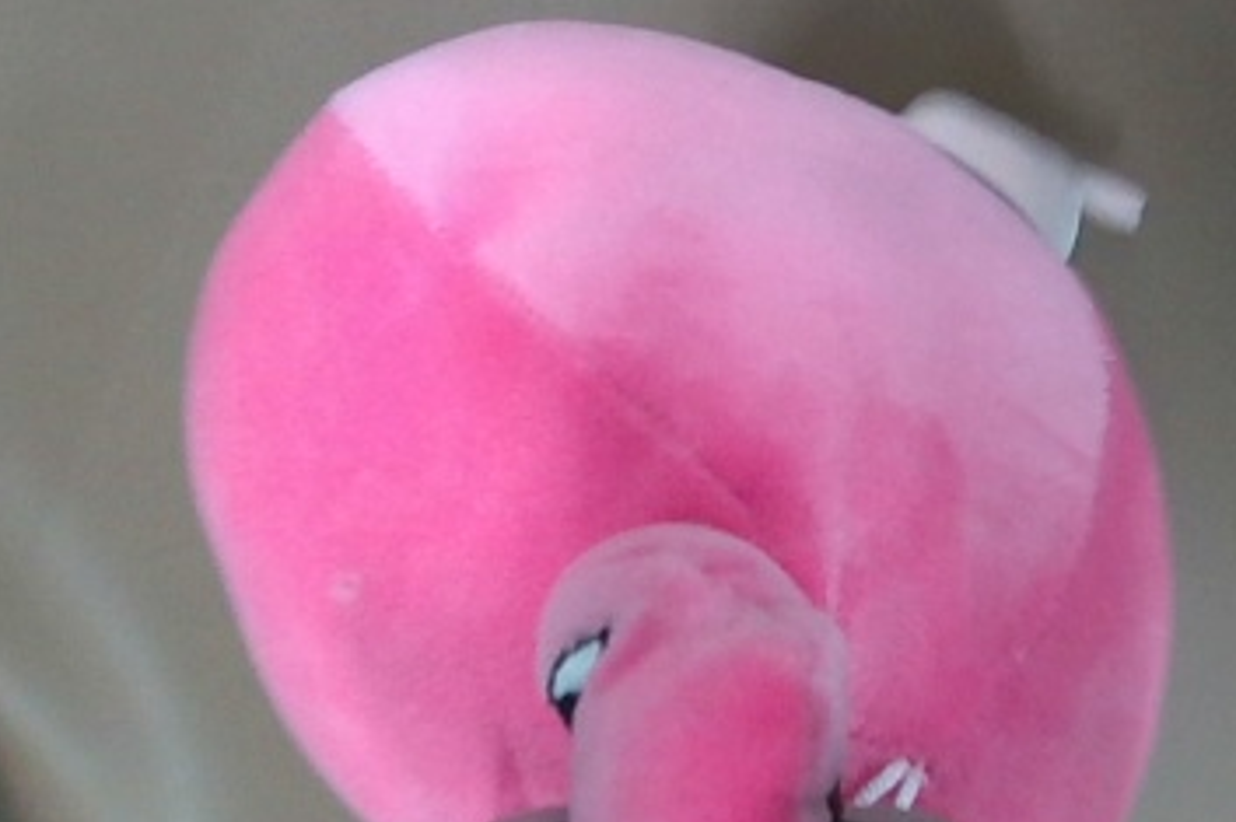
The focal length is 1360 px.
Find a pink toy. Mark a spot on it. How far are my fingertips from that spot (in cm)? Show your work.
Where the fingertips would meet: at (731, 746), depth: about 16.4 cm
Pink toy: at (639, 390), depth: about 16.2 cm
Forward = object depth - fingertip depth = 16.2 - 16.4 = -0.2 cm
Right of the fingertips: about -1.1 cm
Down from the fingertips: about -4.3 cm
Straight-line distance = sqrt(forward^2 + right^2 + down^2) = sqrt((-0.2)^2 + (-1.1)^2 + (-4.3)^2) = 4.4 cm
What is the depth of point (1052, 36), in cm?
56.6
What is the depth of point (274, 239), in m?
0.163
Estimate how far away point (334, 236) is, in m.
0.162
